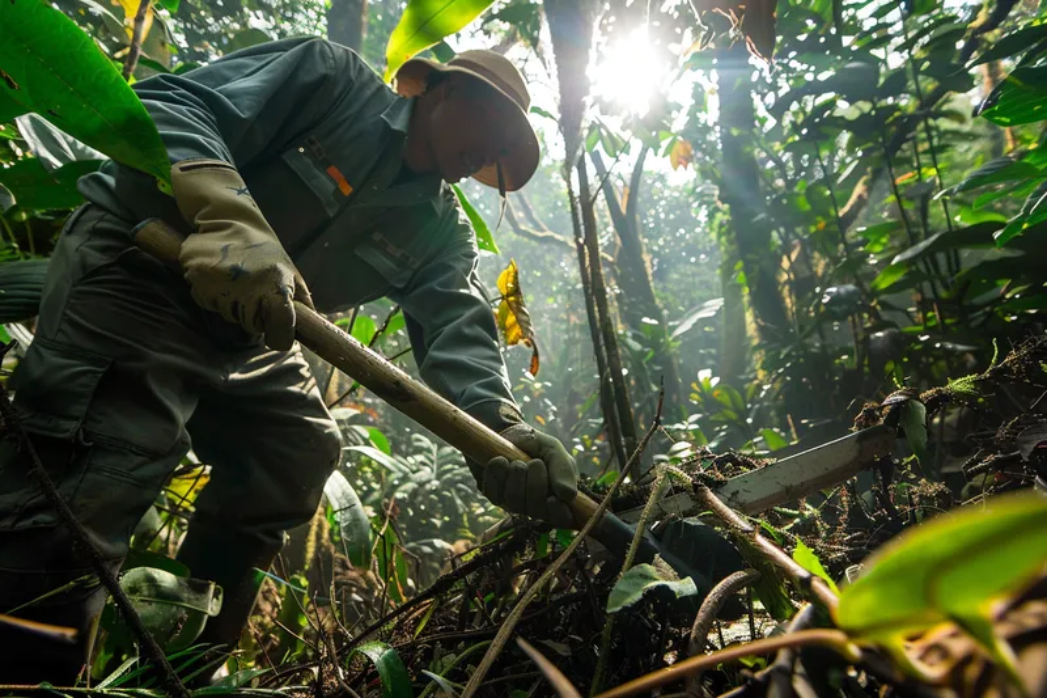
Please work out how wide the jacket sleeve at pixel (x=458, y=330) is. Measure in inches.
5.5
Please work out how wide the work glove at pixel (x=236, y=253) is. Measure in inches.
4.8
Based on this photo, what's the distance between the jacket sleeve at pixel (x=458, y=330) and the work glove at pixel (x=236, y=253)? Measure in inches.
15.8
